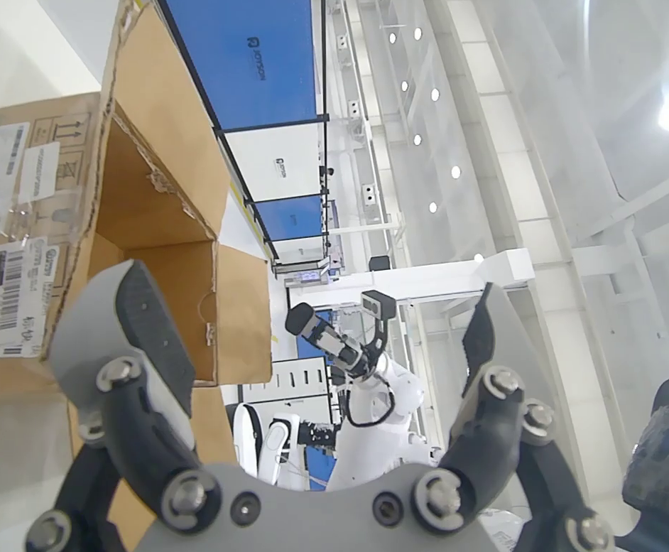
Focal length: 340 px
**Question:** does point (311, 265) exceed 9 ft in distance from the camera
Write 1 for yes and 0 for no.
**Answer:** 1

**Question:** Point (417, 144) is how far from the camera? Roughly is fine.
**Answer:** about 22 ft

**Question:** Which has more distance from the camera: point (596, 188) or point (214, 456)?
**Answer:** point (596, 188)

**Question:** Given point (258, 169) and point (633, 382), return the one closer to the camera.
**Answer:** point (258, 169)

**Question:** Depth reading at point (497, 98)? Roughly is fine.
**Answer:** about 17 ft

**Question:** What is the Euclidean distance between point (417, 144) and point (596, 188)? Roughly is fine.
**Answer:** about 11 ft

